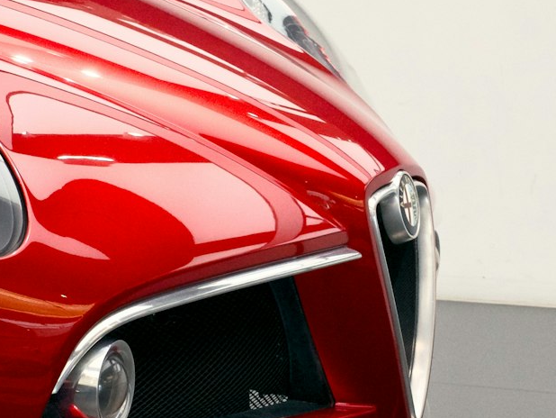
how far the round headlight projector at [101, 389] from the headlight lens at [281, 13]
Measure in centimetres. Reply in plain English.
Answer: From the round headlight projector at [101, 389] to the headlight lens at [281, 13] it is 136.5 cm.
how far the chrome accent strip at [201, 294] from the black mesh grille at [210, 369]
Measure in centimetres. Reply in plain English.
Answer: From the chrome accent strip at [201, 294] to the black mesh grille at [210, 369] it is 18.3 cm.
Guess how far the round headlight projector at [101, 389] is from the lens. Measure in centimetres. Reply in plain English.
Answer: From where the picture was taken, the round headlight projector at [101, 389] is about 277.6 cm away.
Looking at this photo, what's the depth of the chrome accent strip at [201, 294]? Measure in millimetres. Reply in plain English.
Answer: Measured from the camera, the chrome accent strip at [201, 294] is 2833 mm away.
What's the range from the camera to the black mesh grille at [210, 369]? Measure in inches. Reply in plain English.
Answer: Along the camera's viewing axis, the black mesh grille at [210, 369] is 117.3 in out.
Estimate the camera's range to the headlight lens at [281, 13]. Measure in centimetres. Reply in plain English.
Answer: The headlight lens at [281, 13] is at a depth of 394.7 cm.
